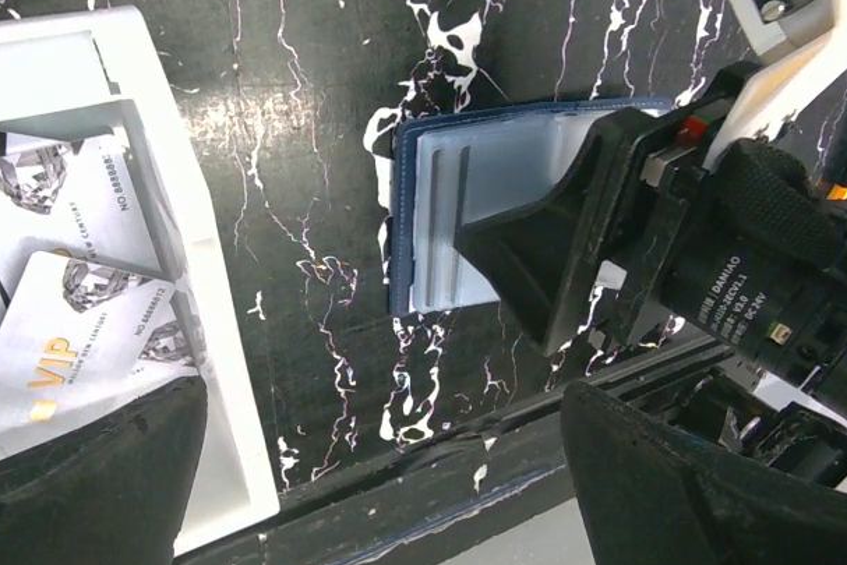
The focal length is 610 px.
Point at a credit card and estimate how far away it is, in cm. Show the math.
Pixel: (85, 306)
Endpoints: (0, 329), (123, 382)
Size in the image = √((123 − 0)² + (382 − 329)²) = 134 px
Physical size ≈ 5.3 cm
Depth = focal length × physical size / size in the image = 610 × 5.3 / 134 = 24.1 cm
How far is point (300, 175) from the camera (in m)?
0.260
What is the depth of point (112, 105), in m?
0.206
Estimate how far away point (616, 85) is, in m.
0.317
